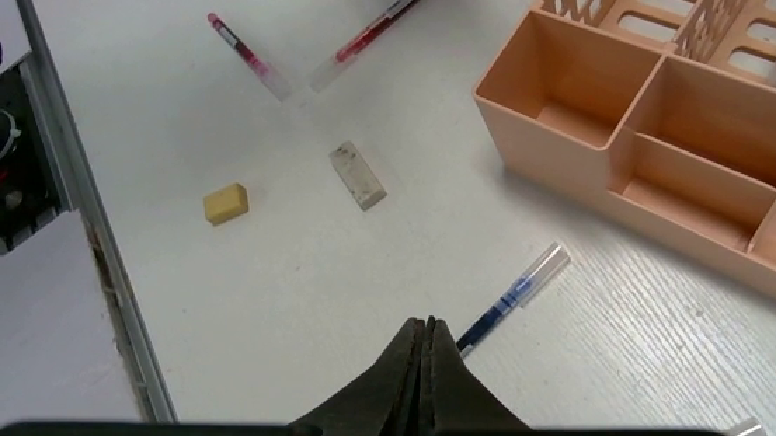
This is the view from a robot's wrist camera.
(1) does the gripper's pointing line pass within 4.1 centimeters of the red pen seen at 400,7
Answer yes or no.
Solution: No
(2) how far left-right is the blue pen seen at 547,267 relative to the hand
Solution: Right by 6.8 centimeters
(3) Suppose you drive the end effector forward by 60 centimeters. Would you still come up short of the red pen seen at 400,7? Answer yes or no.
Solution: No
